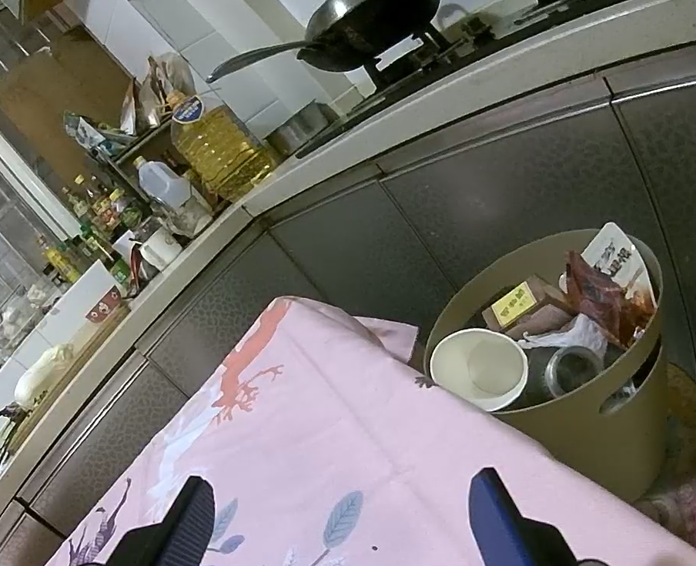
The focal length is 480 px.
Please compute the straight-line distance between point 81,201 and point 470,48. Give it in inches. Number only. 48.3
What depth does the camera see point 326,467 at (inches)? Number only. 12.6
closer one? point 81,201 / point 470,48 point 470,48
I want to know how far point 409,281 is from the camera. Give it in inches. Number only. 32.7
camera to point 103,429 distance pls
Give it in inches. Number only. 30.1
Distance of point 103,429 relative to point 409,281 (inches)? Number only. 24.7
